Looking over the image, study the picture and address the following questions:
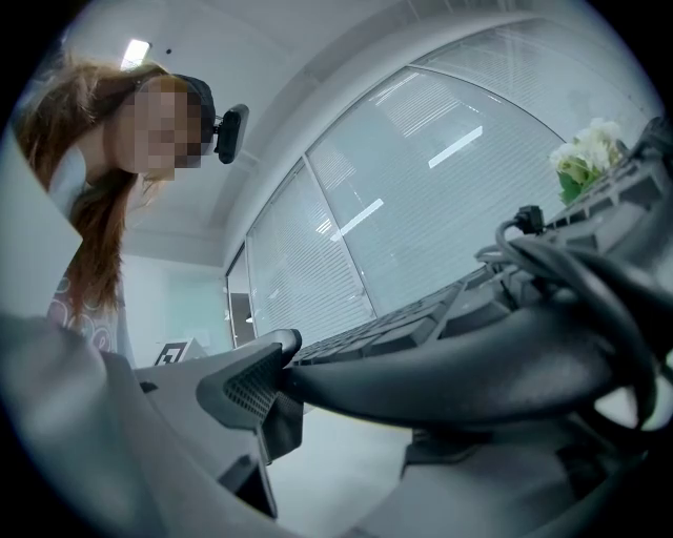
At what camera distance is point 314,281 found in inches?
30.93

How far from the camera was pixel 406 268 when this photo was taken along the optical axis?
519mm

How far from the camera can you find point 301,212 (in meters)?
0.790

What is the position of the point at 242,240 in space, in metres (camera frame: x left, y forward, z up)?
(0.882, 1.331, 0.252)

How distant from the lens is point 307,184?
29.12 inches

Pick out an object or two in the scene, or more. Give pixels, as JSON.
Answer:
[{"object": "keyboard", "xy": [472, 367]}]

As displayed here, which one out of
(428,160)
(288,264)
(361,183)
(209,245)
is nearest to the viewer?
(428,160)

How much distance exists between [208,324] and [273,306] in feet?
4.119

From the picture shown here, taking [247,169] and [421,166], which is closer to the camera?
[421,166]

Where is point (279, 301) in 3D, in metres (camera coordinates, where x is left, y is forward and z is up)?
(0.394, 1.021, -0.227)

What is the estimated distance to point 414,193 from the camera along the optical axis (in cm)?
46.1

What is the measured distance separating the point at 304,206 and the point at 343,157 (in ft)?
0.998

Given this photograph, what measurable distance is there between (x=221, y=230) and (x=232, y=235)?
394mm

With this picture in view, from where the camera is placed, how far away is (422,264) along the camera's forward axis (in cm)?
48.4

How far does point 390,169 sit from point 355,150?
0.183m

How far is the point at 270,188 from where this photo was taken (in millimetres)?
936

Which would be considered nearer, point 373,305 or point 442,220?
point 442,220

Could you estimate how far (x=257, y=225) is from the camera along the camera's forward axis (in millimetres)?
1112
